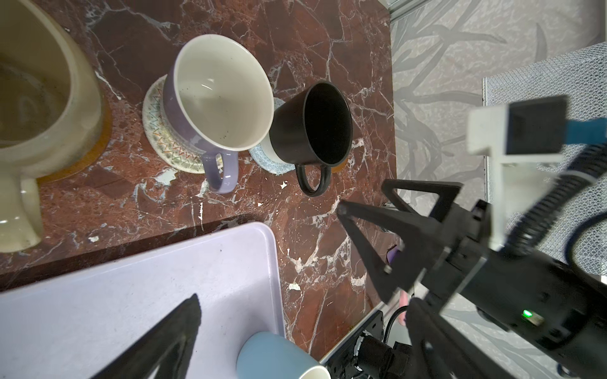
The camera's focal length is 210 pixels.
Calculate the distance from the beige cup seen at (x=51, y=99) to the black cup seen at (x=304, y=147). Around 20.6 cm.
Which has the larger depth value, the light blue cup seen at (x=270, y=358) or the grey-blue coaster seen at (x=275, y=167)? The grey-blue coaster is deeper.
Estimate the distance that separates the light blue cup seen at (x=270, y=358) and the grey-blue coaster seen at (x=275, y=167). 22.5 cm or so.
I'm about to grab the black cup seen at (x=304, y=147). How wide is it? I'd estimate 10.1 cm.
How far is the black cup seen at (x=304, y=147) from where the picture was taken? The depth is 22.9 cm.
